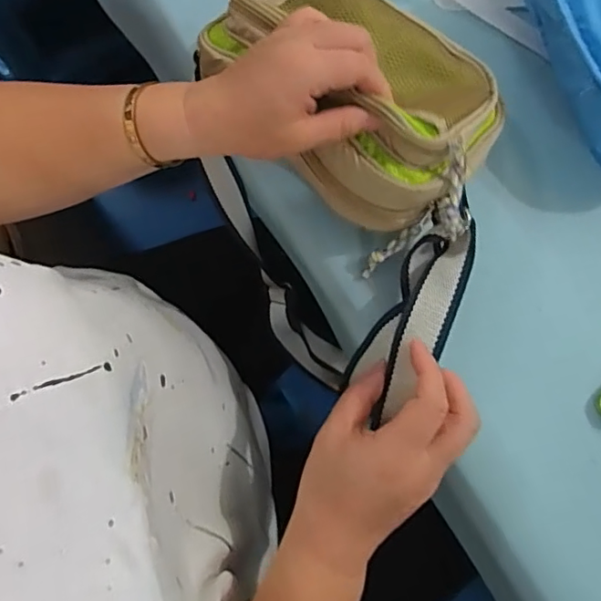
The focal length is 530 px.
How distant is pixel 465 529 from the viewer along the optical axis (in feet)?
1.261

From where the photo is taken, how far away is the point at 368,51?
0.967 feet

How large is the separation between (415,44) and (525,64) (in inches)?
4.73

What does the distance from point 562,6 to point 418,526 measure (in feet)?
1.696

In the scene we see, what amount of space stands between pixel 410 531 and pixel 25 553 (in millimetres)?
466

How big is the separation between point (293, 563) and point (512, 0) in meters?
0.473

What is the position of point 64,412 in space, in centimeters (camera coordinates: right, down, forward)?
(-9.5, 4.2, 23.5)

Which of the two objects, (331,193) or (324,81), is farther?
(331,193)

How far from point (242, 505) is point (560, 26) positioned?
16.70 inches

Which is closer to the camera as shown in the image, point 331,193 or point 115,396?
point 115,396

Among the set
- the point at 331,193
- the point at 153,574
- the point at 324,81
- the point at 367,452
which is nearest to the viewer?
the point at 153,574

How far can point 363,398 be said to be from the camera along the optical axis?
0.356 m

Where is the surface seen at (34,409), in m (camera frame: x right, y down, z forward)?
(-0.103, 0.039, 0.225)

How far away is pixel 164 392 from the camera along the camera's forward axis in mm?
336

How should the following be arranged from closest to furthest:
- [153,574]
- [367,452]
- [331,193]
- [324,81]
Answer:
[153,574]
[324,81]
[367,452]
[331,193]

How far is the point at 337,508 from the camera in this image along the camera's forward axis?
1.076 feet

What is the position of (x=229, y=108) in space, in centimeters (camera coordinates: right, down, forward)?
(-4.2, -11.7, 30.1)

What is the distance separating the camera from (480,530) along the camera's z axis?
374 mm

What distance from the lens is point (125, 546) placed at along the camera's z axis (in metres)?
0.245

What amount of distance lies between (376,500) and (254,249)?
0.272 m

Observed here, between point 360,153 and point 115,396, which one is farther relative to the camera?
point 360,153

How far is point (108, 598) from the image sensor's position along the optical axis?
232mm

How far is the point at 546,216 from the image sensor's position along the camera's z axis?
0.396m
